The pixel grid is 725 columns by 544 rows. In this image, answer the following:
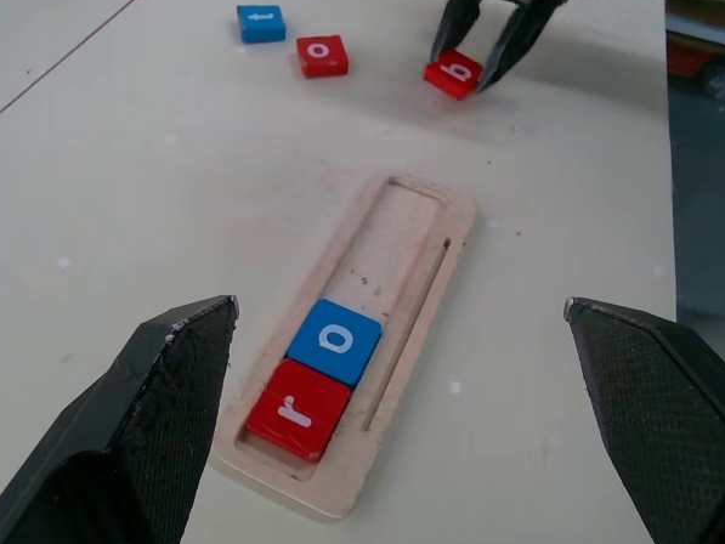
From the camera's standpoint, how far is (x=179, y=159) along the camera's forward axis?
10.44 inches

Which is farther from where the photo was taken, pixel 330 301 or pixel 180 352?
pixel 330 301

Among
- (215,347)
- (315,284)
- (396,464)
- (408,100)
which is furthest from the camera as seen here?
(408,100)

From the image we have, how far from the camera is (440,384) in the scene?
20.5cm

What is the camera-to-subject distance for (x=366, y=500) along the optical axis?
17.8 cm

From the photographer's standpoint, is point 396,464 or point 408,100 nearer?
point 396,464

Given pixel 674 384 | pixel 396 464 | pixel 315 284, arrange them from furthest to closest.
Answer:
1. pixel 315 284
2. pixel 396 464
3. pixel 674 384

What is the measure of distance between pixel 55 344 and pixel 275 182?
5.13 inches

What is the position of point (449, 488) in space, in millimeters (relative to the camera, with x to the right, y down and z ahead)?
(33, 83, 182)

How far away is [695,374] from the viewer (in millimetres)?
66

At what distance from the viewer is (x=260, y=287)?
0.226 meters

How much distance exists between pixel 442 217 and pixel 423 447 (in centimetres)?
11.7

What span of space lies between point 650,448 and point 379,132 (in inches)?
9.61

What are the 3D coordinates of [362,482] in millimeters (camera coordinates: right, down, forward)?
(0, 80, 180)

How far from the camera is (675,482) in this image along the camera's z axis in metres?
0.069

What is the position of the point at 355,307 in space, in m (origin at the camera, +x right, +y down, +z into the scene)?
(-0.003, 0.017, 0.221)

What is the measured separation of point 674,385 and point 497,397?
14.0cm

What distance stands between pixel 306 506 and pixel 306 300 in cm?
8.7

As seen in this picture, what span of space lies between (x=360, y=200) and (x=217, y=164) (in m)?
0.082

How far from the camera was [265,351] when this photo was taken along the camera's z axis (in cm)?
20.4

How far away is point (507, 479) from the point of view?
0.185 m

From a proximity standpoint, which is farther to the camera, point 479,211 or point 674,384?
point 479,211

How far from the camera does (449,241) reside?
245mm
